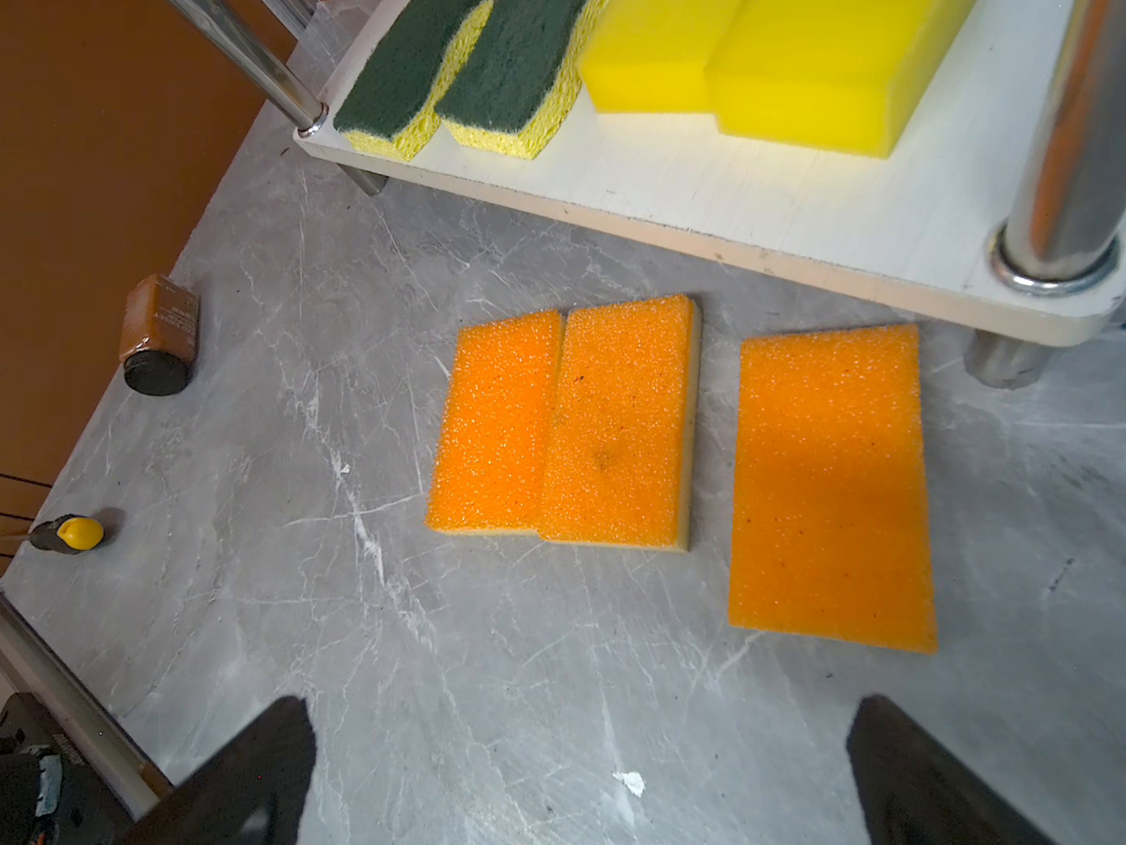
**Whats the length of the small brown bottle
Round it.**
Roughly 0.11 meters

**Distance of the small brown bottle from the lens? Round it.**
Roughly 0.47 meters

